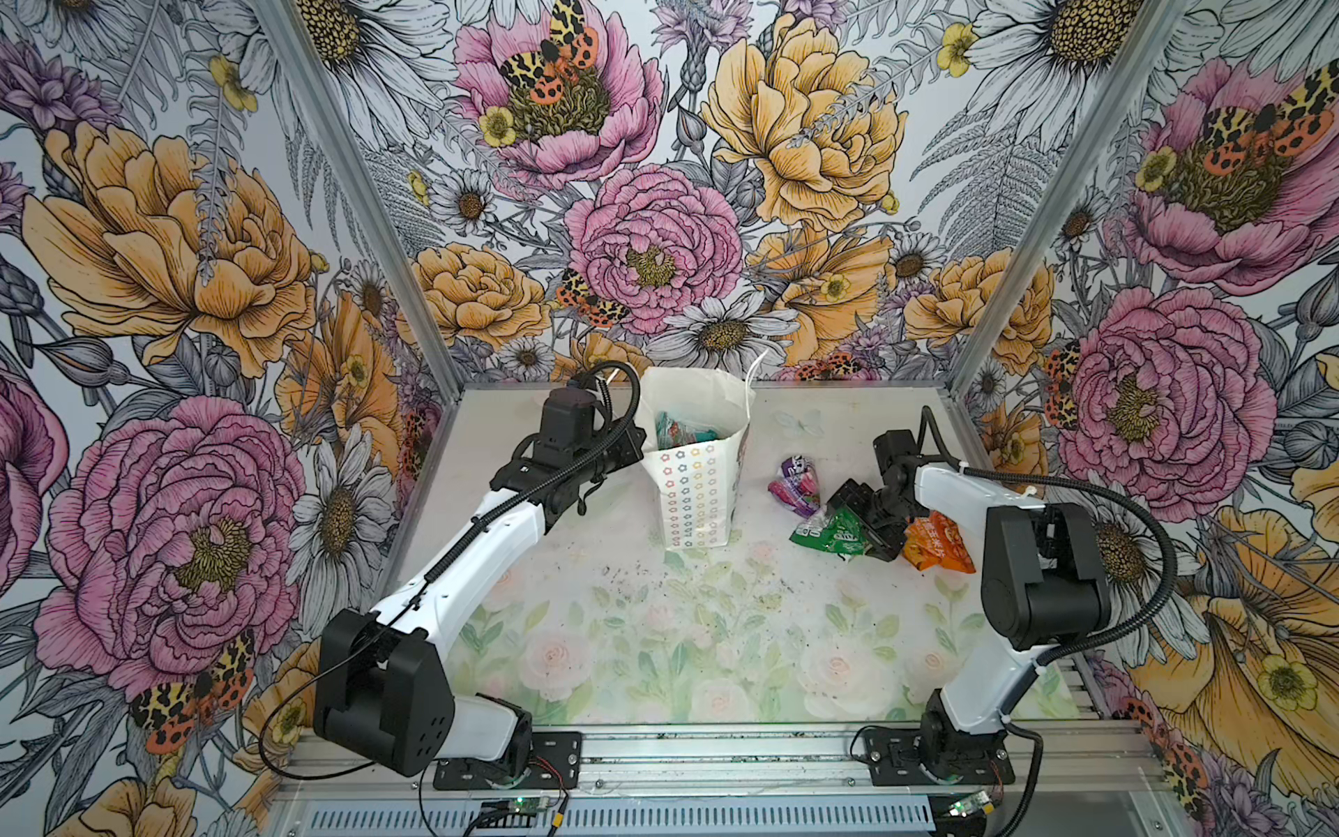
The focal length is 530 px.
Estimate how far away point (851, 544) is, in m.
0.928
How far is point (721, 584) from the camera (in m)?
0.929
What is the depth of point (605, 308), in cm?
111.7
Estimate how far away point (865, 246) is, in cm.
101.5
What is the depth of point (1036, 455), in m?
1.009
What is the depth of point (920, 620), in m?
0.894
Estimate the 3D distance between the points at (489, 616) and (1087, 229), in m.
1.194
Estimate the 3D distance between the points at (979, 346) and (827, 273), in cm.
40.5
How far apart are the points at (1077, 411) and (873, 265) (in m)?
0.441
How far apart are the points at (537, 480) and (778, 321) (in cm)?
72.9
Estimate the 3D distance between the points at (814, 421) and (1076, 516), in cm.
68.3
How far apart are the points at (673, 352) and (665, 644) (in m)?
0.628
